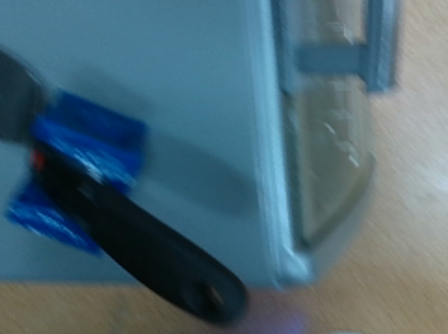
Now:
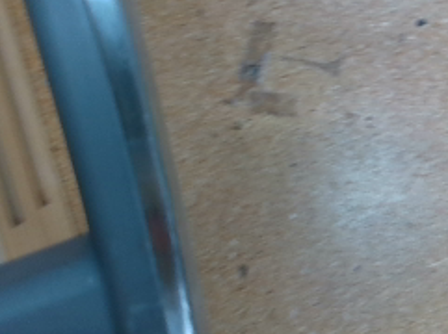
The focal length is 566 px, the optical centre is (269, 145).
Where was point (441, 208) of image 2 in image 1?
out of view
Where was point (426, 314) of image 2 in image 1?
out of view
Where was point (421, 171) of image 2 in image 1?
out of view
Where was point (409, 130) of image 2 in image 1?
out of view
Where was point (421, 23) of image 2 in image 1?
out of view
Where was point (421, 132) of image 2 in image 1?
out of view
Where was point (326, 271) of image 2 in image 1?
out of view
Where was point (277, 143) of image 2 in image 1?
out of view
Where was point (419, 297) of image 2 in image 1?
out of view
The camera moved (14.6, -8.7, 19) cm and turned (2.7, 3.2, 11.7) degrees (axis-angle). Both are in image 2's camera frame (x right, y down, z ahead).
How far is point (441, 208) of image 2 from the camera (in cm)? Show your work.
In image 1: out of view, so can't triangulate
Depth by eye ≈ 28.2 cm
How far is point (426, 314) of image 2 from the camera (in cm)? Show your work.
In image 1: out of view, so can't triangulate
Depth by eye ≈ 29.5 cm
